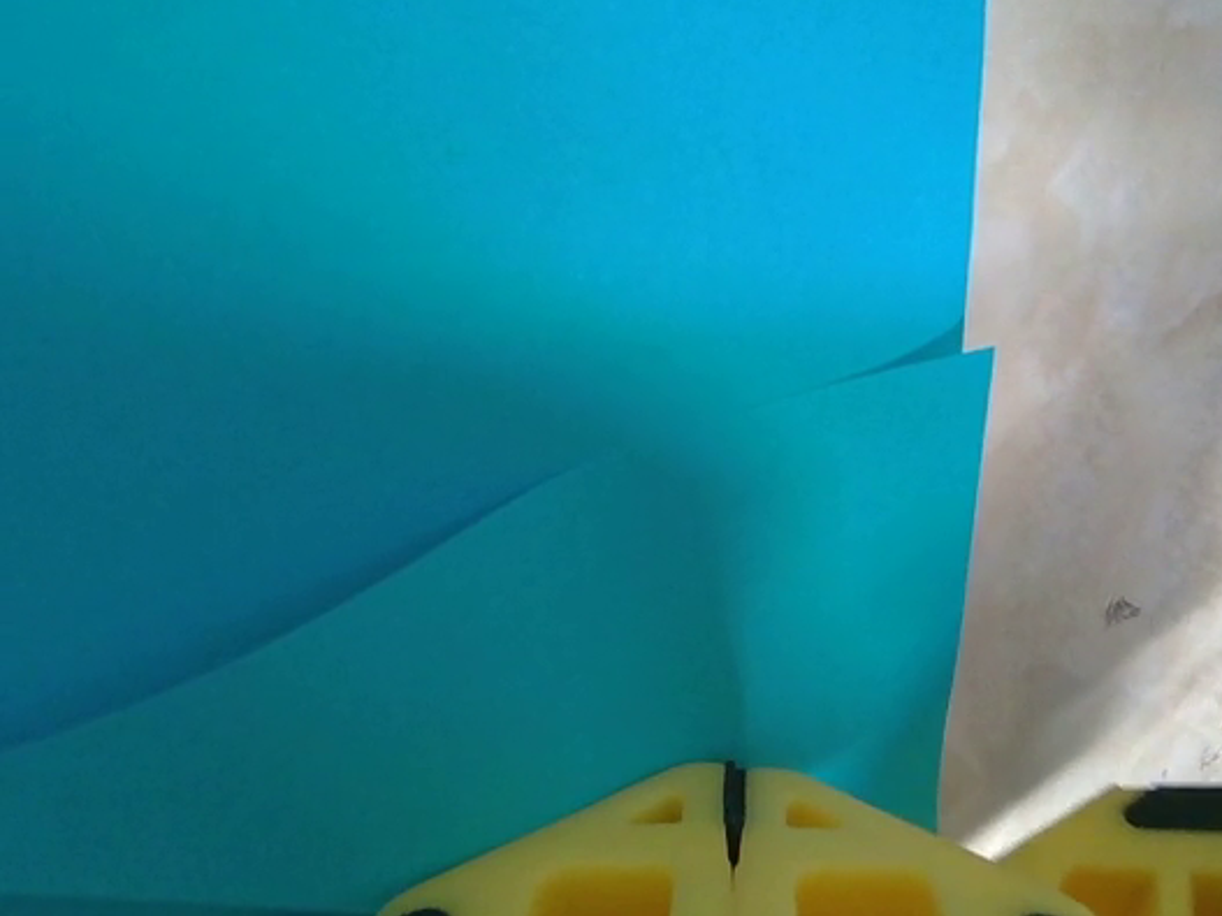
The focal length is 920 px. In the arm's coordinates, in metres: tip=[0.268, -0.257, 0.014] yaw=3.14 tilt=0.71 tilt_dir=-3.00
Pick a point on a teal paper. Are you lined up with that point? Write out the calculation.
Teal paper: at (745, 592)
Spot straight below the gripper: (722, 806)
Gap right in the image ≈ 0.002 m
Gap up in the image ≈ 0.025 m
Image right, in the arm's axes = (cos(yaw), sin(yaw)) = (cos(3.14), sin(3.14)) = (-1.000, 0.002)
Image up, in the arm's axes = (-sin(yaw), cos(yaw)) = (-0.002, -1.000)
Move = gap right × image right + gap up × image up = 0.002 × (-1.000, 0.002) + 0.025 × (-0.002, -1.000) = (-0.002, -0.025) m
Goal = tip + move = (0.268, -0.257) + (-0.002, -0.025) = (0.266, -0.282) m
Length of the move = √((-0.002)² + (-0.025)²) = 0.025 m
Lined up (within 0.02 m)? 0.025 ≥ 0.02, so no
